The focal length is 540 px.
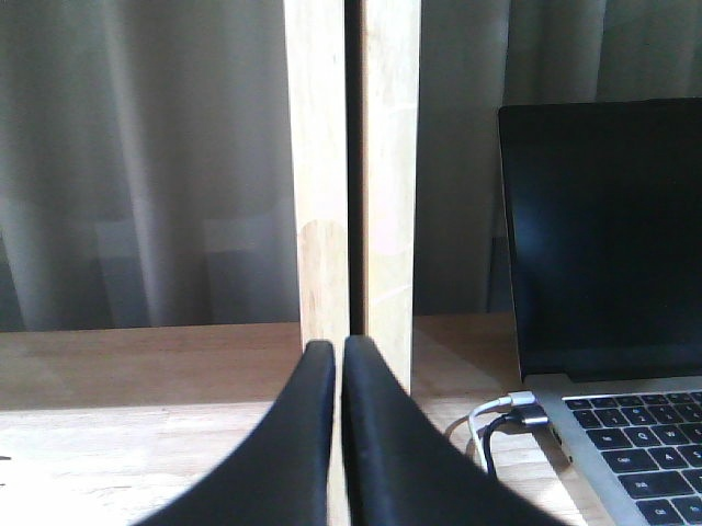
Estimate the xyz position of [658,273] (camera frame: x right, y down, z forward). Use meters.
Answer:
(0.251, 0.027, 0.431)

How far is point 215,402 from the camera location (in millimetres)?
417

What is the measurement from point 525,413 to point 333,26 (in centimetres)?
30.4

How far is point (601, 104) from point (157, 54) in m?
0.402

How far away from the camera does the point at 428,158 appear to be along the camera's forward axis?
1.810ft

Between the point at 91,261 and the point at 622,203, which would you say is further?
the point at 91,261

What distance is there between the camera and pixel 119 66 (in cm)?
52.5

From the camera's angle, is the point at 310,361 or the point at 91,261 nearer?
the point at 310,361

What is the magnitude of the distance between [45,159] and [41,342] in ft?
0.597

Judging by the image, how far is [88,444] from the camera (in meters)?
0.380

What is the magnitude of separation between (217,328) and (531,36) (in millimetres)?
415

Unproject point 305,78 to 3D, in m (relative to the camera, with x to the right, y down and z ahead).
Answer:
(-0.011, -0.053, 0.178)

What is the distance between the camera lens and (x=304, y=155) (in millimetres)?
184

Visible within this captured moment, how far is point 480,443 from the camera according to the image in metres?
0.354

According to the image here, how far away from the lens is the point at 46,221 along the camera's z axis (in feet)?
1.861

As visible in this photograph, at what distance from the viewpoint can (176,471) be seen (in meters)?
0.352

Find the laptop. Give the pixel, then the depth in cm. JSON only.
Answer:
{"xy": [602, 241], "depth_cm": 43.0}

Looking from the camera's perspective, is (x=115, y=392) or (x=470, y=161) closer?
(x=115, y=392)
